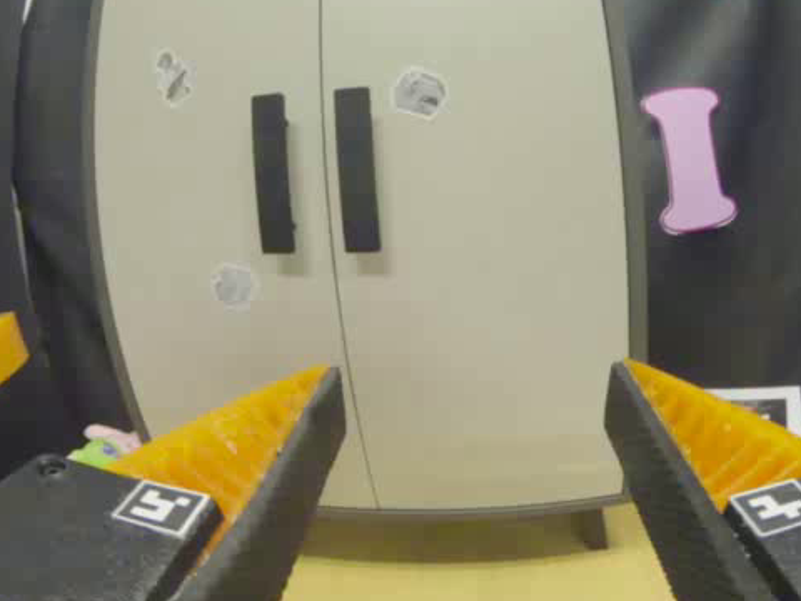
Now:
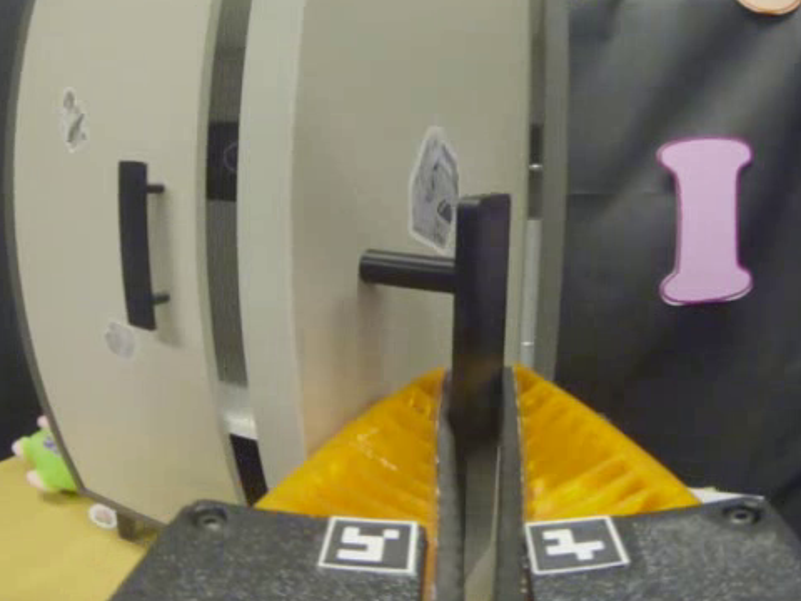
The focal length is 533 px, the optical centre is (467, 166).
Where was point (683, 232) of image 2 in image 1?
[672, 170]
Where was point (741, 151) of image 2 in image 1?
[710, 97]
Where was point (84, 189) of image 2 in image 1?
[192, 139]
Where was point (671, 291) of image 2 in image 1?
[670, 222]
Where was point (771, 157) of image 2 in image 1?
[735, 101]
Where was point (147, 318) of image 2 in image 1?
[287, 243]
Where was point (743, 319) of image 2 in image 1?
[734, 244]
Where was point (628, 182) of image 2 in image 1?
hidden
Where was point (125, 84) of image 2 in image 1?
[234, 39]
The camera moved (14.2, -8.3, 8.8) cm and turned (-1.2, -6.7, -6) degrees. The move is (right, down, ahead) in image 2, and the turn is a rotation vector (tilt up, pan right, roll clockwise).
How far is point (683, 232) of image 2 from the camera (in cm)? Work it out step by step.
In image 1: (672, 170)
Lens distortion: too large to triangulate
Depth by eye ≈ 82.7 cm
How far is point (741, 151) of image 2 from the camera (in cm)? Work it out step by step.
In image 1: (710, 97)
Lens distortion: too large to triangulate
Depth by eye ≈ 82.3 cm
